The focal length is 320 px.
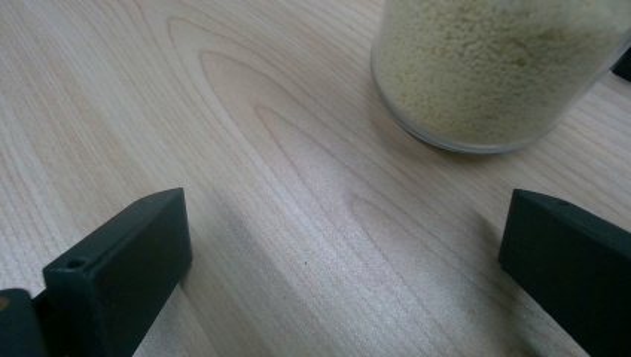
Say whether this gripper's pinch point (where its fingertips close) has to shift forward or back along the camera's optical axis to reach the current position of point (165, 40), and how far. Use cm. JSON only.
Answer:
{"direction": "forward", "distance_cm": 3.8}

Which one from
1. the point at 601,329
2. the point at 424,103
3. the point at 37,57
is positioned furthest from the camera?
the point at 37,57

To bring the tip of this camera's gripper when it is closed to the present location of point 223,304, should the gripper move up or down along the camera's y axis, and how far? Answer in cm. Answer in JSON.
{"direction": "down", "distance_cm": 3.0}

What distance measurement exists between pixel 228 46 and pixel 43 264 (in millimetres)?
110

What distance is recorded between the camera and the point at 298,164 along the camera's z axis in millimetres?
120

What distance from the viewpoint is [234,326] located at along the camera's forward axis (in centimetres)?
9.6

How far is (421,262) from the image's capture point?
10.4 centimetres

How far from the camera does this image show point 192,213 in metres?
0.112

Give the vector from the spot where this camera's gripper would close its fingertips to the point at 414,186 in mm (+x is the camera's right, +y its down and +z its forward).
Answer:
(27, -6, 4)

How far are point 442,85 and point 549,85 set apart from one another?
0.089 feet

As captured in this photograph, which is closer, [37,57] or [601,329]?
[601,329]

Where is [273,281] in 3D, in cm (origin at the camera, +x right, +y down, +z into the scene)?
(-1.3, 3.2, 10.2)

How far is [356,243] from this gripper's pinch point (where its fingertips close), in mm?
15

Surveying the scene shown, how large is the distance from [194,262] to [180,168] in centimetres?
3.6

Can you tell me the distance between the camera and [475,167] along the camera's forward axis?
11.9 cm

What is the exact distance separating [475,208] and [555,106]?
3.9 cm

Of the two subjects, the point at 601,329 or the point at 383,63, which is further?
the point at 383,63

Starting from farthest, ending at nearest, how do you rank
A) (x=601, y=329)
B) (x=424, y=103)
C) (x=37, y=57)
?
(x=37, y=57)
(x=424, y=103)
(x=601, y=329)

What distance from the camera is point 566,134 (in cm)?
12.5

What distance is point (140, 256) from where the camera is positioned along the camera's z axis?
6.6cm

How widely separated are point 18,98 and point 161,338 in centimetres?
12.1

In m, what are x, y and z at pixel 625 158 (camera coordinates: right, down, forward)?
(0.117, -0.008, 0.121)

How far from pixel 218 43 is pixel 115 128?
5.9cm

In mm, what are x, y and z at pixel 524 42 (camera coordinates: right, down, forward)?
(51, -33, 78)

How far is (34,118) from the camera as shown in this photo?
13.1cm

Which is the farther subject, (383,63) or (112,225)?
(383,63)

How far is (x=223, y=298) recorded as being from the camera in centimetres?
10.0
